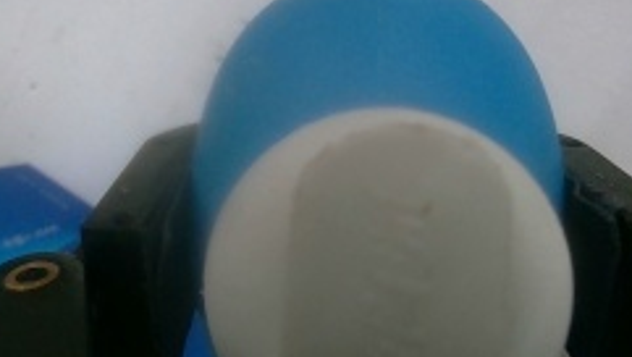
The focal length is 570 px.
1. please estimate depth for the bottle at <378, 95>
Its depth is about 7.2 centimeters.
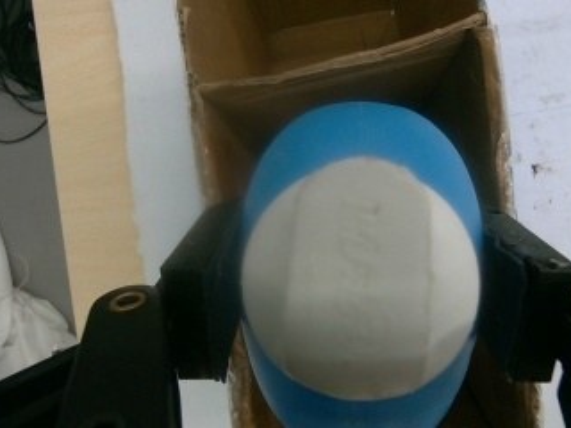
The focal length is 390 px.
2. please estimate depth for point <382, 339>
Its depth is about 6.6 centimeters.
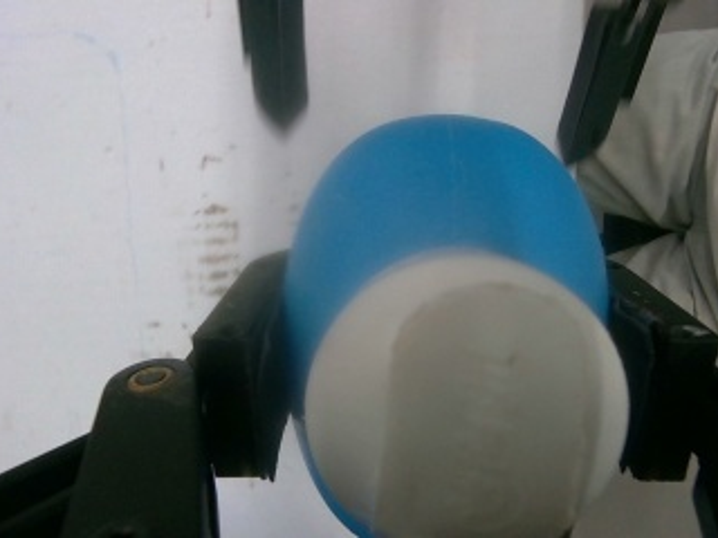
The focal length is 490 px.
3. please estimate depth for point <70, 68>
Its depth is about 33.3 centimeters.
